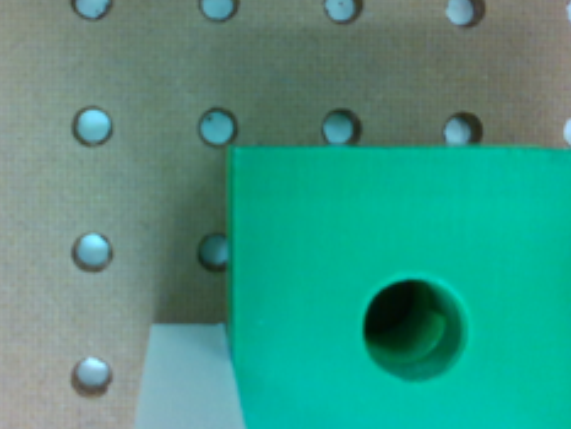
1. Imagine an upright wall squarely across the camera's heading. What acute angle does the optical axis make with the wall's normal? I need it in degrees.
~79°
